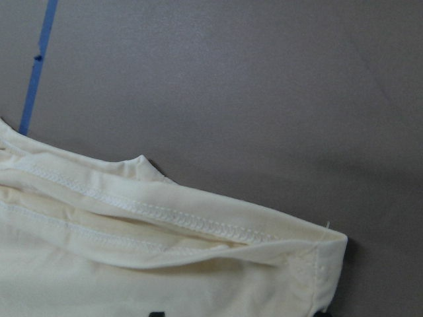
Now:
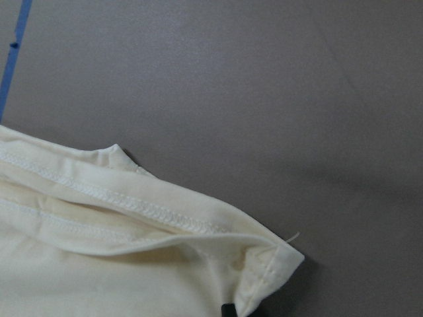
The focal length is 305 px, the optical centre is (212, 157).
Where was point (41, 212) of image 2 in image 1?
[70, 223]
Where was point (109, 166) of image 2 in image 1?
[136, 177]
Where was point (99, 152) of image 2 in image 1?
[125, 163]
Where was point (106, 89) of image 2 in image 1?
[131, 101]
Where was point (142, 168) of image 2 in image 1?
[169, 178]
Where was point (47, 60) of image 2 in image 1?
[71, 72]
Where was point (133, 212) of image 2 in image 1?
[162, 224]
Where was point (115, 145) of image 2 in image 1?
[141, 156]
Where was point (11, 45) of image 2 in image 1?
[35, 58]
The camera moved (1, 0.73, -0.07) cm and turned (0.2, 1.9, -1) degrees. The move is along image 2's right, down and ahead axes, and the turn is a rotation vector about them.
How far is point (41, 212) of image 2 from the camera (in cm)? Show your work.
In image 1: (70, 223)
Lens distortion: small
Corrected for the turn = (70, 223) rotated by (-0.2, -1.9, 1) degrees = (56, 223)
Parallax in x = 56 - 41 = 15 px
Pixels from centre = 56 - 212 = -156 px
Depth = (focal length * move right - pixels from centre * move ahead) / parallax = (305 * 1 - (-156) * (-0.07)) / 15 = (305 - 10.92) / 15 = 294.08 / 15 = 19.6 cm
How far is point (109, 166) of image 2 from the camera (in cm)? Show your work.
In image 1: (136, 177)
Lens distortion: small
Corrected for the turn = (136, 177) rotated by (-0.2, -1.9, 1) degrees = (125, 177)
Parallax in x = 125 - 109 = 16 px
Pixels from centre = 125 - 212 = -87 px
Depth = (focal length * move right - pixels from centre * move ahead) / parallax = (305 * 1 - (-87) * (-0.07)) / 16 = (305 - 6.09) / 16 = 298.91 / 16 = 18.7 cm
